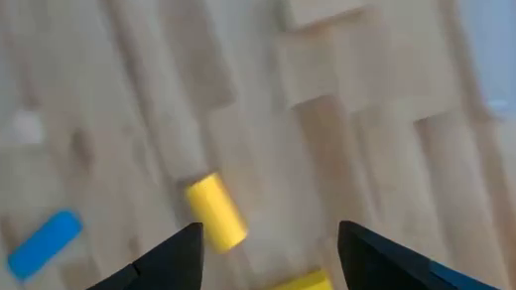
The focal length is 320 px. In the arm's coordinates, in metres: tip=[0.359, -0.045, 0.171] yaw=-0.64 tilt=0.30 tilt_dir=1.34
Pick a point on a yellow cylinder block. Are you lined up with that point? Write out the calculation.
Yellow cylinder block: at (216, 211)
Spot straight below the gripper: (280, 184)
Gap right in the picture ≈ -0.053 m
Gap up in the picture ≈ -0.021 m
Picture right, in the arm's axes = (cos(yaw), sin(yaw)) = (cos(-0.64), sin(-0.64)) = (0.802, -0.597)
Picture up, in the arm's axes = (-sin(yaw), cos(yaw)) = (0.597, 0.802)
Move = gap right × picture right + gap up × picture up = -0.053 × (0.802, -0.597) + (-0.021) × (0.597, 0.802) = (-0.055, 0.015) m
Goal = tip + move = (0.359, -0.045) + (-0.055, 0.015) = (0.304, -0.030) m
Distance to move = √((-0.055)² + 0.015²) = 0.057 m
Lined up (within 0.02 m)? 0.057 ≥ 0.02, so no
